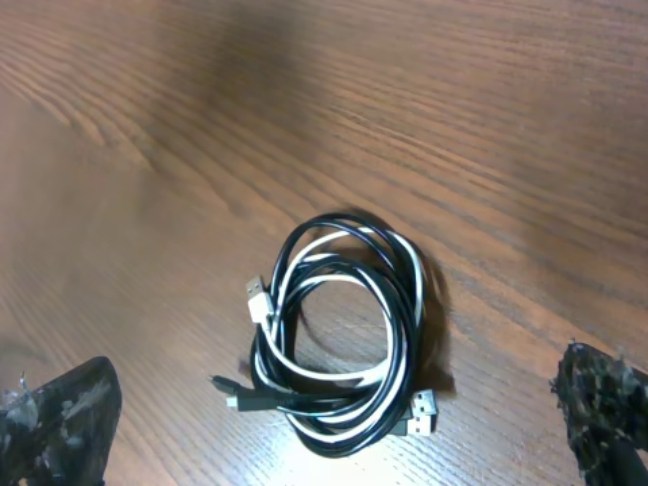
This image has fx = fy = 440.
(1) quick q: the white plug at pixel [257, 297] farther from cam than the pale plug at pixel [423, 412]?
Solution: yes
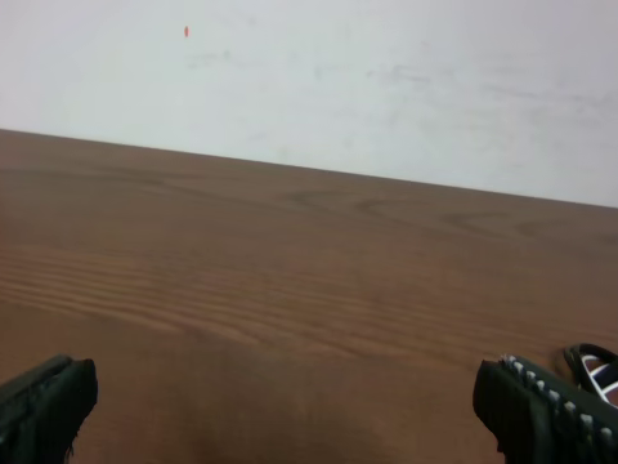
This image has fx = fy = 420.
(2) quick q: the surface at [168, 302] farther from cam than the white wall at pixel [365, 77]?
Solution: no
